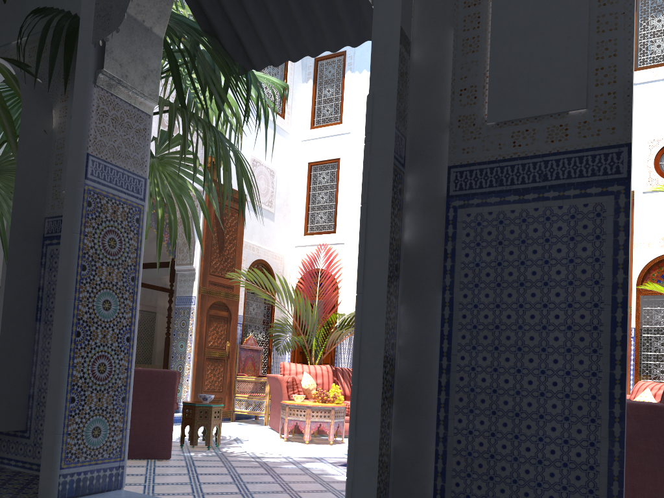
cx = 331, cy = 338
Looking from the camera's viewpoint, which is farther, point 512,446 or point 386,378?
point 386,378

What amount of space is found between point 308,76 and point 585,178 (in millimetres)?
6867

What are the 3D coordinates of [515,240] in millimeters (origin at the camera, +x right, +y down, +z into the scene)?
(497, -265, 1536)

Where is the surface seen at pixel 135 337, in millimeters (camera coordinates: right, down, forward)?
(-757, -5, 2191)

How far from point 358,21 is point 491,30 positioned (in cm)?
119

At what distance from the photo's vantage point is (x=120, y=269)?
2121 millimetres

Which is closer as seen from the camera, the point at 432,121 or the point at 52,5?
the point at 432,121

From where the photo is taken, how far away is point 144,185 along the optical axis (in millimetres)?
2216

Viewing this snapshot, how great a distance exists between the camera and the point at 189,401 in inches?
162

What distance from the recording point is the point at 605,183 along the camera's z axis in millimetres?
1443

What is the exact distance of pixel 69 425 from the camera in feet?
6.36

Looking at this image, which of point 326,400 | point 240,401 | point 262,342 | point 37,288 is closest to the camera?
point 37,288

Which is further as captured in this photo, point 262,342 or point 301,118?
point 301,118

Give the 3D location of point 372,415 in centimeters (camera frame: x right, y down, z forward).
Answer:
(10, 19, 138)

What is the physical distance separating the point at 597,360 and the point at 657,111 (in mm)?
5346

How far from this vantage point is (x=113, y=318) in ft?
6.87

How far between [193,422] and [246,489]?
1.34 metres

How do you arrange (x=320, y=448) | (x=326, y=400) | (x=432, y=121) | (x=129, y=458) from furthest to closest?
(x=326, y=400) → (x=320, y=448) → (x=129, y=458) → (x=432, y=121)

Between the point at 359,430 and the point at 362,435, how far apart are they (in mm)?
13

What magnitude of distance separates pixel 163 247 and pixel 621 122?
8515 millimetres

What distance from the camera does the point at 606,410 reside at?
1398mm

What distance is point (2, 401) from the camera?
2.36m

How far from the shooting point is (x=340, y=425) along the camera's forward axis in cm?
483
